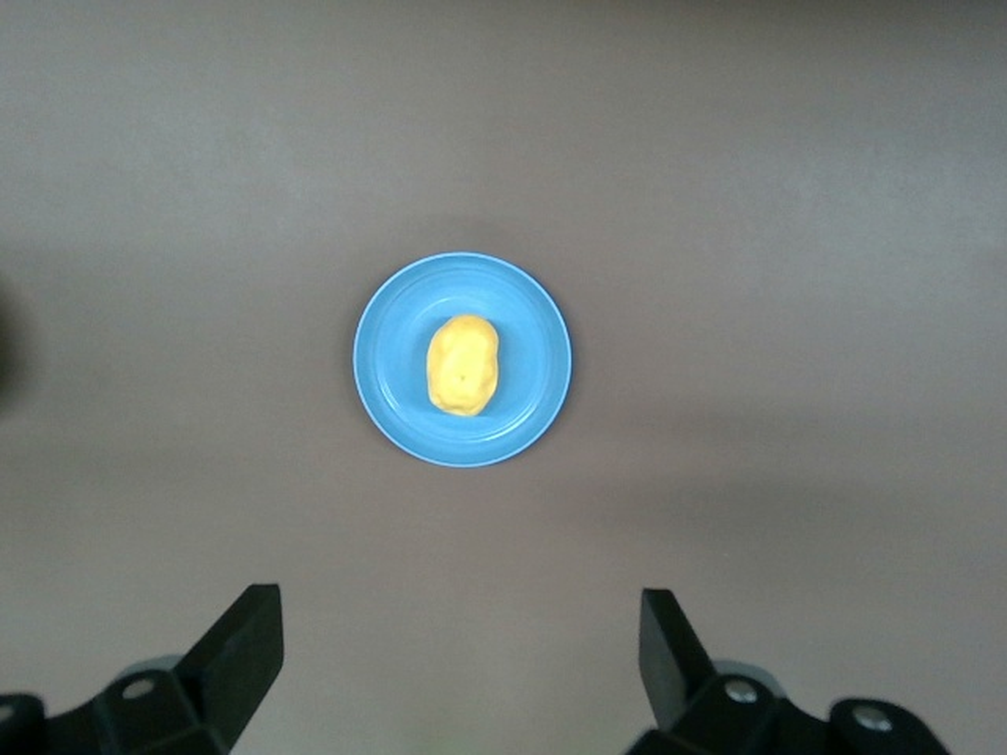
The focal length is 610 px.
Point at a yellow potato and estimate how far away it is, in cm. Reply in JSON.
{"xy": [463, 368], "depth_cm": 52.5}
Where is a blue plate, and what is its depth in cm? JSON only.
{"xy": [442, 287], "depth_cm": 56.0}
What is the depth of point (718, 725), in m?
0.096
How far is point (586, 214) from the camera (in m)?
0.559
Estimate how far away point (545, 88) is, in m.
0.541
